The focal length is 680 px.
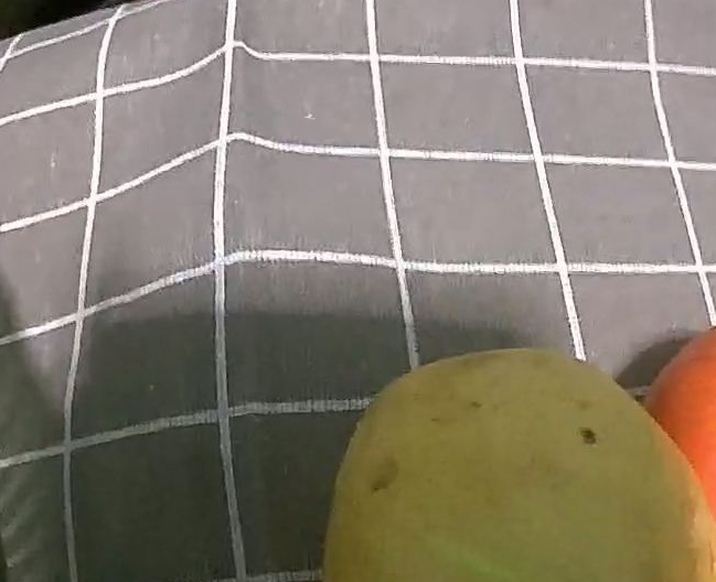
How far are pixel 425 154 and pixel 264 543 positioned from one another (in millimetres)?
100

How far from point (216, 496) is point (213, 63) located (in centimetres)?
11.0

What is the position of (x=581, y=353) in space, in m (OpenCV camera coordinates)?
(0.052, 0.014, 0.150)

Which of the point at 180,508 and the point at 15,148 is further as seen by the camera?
the point at 15,148

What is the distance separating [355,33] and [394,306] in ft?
0.27

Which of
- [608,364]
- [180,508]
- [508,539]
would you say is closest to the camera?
[508,539]

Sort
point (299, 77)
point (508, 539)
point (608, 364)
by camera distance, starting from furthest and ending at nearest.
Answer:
point (299, 77)
point (608, 364)
point (508, 539)

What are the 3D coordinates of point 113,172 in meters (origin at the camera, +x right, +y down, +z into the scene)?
(-0.065, -0.033, 0.169)

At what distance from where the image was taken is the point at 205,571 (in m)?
0.12

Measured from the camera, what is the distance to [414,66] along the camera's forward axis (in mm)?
177

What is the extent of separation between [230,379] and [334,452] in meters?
0.03

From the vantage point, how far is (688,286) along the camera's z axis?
0.16m

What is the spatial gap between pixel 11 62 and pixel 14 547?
0.470ft

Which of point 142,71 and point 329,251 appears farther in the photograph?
point 142,71

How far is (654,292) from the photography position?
0.16 meters

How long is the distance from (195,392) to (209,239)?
0.112 feet

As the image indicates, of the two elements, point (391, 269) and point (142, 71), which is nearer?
point (391, 269)

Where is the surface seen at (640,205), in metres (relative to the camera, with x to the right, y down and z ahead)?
(0.074, -0.025, 0.169)

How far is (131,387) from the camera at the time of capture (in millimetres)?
139

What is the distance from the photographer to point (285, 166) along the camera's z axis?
158 millimetres

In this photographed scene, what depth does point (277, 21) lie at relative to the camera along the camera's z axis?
17.7 cm

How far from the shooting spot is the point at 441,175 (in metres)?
0.17

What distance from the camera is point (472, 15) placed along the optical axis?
0.18 meters
